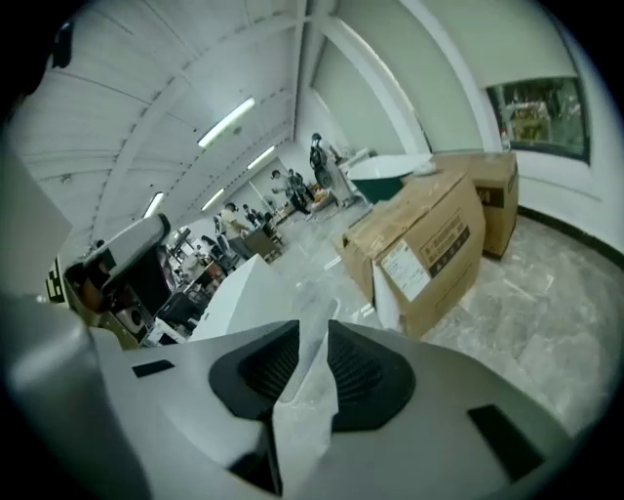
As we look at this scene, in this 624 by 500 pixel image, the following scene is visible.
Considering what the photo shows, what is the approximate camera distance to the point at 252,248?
293.6 cm

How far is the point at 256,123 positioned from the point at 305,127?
4.925ft

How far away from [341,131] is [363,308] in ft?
10.562

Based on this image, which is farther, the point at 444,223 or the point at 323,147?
the point at 323,147

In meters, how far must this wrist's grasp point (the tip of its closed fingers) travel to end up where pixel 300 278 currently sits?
1.832

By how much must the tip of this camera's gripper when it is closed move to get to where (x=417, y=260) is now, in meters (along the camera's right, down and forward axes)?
(0.327, -0.020, 0.287)

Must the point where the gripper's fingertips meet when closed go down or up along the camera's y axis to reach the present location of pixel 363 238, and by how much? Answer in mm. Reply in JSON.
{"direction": "up", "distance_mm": 94}

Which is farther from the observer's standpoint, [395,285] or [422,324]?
[422,324]

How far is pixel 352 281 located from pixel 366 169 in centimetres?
167.5

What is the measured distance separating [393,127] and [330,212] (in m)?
2.203

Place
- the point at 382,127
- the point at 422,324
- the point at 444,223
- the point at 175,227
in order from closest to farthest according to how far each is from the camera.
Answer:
the point at 444,223 → the point at 422,324 → the point at 382,127 → the point at 175,227

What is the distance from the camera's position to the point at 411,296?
1.368 feet

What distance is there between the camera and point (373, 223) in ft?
1.803

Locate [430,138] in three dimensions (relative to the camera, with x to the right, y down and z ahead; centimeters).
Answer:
(127.9, -121.3, 111.3)

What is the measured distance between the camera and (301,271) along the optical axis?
2020 millimetres

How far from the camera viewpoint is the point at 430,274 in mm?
404

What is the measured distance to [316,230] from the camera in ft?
9.722

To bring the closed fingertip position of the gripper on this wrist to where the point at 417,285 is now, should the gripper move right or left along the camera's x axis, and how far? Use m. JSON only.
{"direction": "right", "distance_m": 0.344}

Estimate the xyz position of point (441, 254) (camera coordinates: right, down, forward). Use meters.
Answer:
(0.419, 0.016, 0.392)

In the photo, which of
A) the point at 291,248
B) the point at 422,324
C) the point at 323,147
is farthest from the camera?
the point at 291,248

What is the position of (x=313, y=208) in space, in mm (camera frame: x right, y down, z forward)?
(16, -1169, 4100)

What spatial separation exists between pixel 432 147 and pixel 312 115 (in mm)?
3067

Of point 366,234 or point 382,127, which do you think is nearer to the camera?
point 366,234

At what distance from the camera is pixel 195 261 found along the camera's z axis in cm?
352.6

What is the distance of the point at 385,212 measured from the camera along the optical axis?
1.760 feet

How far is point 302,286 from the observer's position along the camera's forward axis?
5.705 feet

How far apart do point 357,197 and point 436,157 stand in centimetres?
210.6
